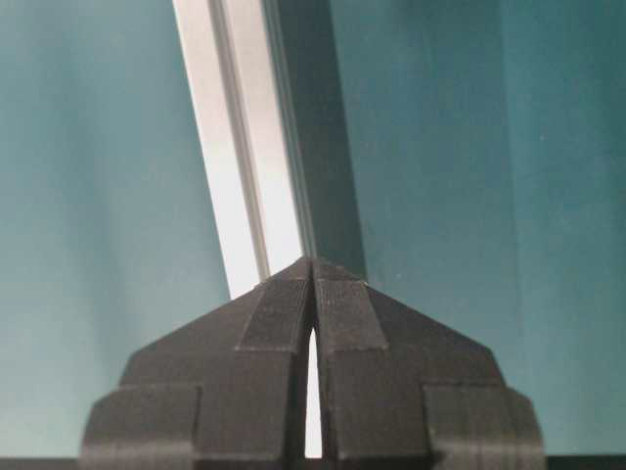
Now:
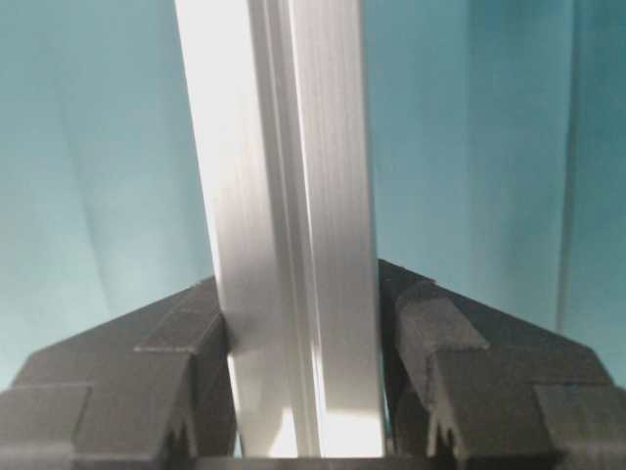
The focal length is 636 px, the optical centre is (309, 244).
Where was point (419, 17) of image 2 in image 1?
[421, 53]
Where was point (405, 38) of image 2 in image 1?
[403, 86]
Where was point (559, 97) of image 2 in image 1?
out of view
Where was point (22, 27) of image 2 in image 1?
out of view
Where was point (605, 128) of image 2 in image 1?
out of view
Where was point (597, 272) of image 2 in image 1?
out of view
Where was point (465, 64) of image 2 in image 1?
[496, 118]
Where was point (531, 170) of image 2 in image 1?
[608, 269]
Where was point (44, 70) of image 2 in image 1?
out of view
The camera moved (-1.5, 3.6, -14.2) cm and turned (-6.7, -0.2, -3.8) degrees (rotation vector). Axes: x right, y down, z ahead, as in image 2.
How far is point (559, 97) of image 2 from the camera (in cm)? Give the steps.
Match in image 1: out of view, so can't triangulate
Depth ≈ 39.7 cm
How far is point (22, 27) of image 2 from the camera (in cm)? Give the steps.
Match in image 1: out of view, so can't triangulate
Depth ≈ 38.2 cm
